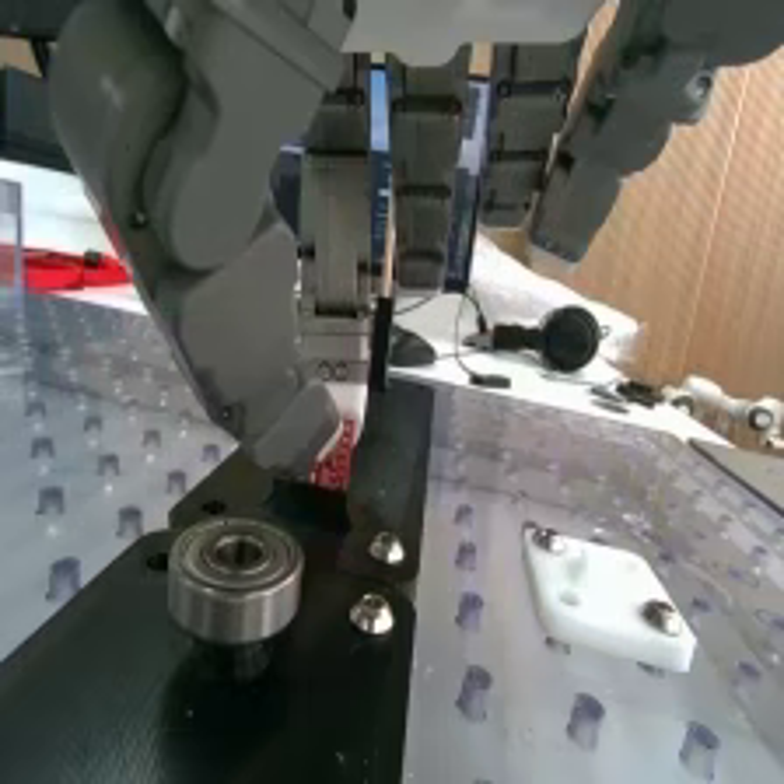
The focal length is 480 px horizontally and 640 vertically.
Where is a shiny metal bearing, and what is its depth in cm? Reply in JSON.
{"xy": [232, 582], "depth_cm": 8.0}
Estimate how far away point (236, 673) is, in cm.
8.6
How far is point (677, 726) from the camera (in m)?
0.105
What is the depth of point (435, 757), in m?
0.089
